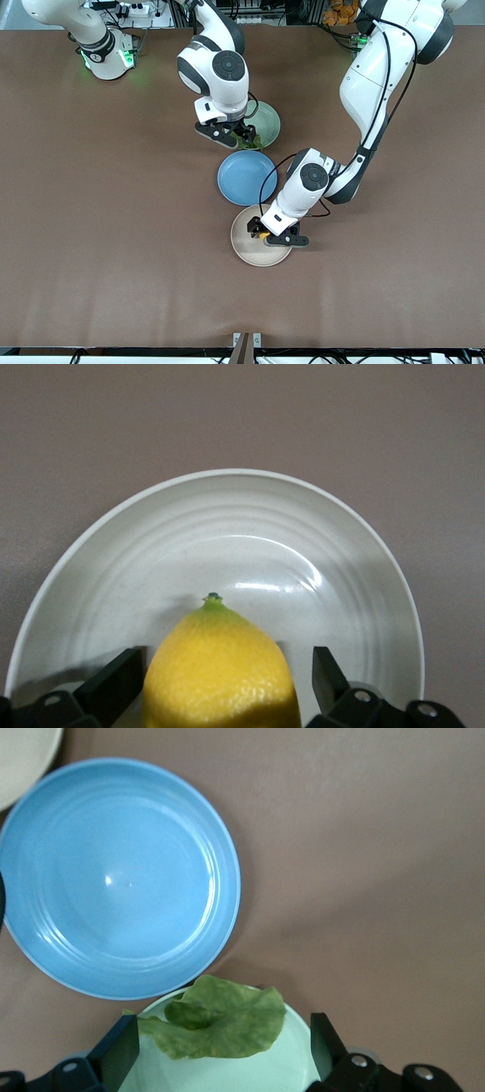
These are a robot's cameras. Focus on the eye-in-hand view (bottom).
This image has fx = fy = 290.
Q: Up or down in my own frame, to aim at the green lettuce at (221, 1019)?
A: Shift down.
Q: Up or down in my own frame, to aim at the mint plate at (250, 1073)?
A: Shift down.
Q: Up or down in my own frame, to aim at the beige plate at (23, 751)?
A: Shift up.
Q: Looking at this frame, should the TCP go left to align with the mint plate at (250, 1073)?
A: no
Q: how far do I still have to push forward to be even with the beige plate at (23, 751)
Measure in centimetres.
A: 9.6 cm in the pointing direction.
Q: Must the end effector translate rightward to align with the beige plate at (23, 751)?
A: no
Q: In the left-right direction, how far is the green lettuce at (221, 1019) from the fingers in centimetres?
A: Probably 1.0 cm left.
